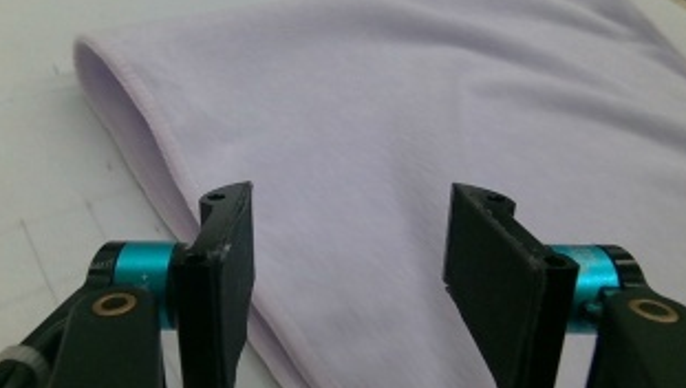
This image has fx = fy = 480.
**Please give distance of the cloth located at <455, 122> from the surface at <1, 71>. A rough figure will do. Say it as you would aloud.**
two hundred one millimetres

**Could you figure out which of the surface at <23, 270> and the cloth located at <455, 122> is farther away?**
the cloth located at <455, 122>

**Who's farther from the camera here, the surface at <651, 51> or the surface at <382, 362>?**
the surface at <651, 51>

**What is the distance between the surface at <433, 1> and the surface at <23, 270>, measured point to point? A rough figure will do. Say it as you would aloud.**
two hundred sixty-eight millimetres

**Between the surface at <9, 248> and the surface at <1, 71>, how much farther out is the latter? A rough figure will do. Say it as you would aloud.**
forty-two millimetres

**whats closer to the camera the surface at <298, 333> or the surface at <433, 1>**
the surface at <298, 333>

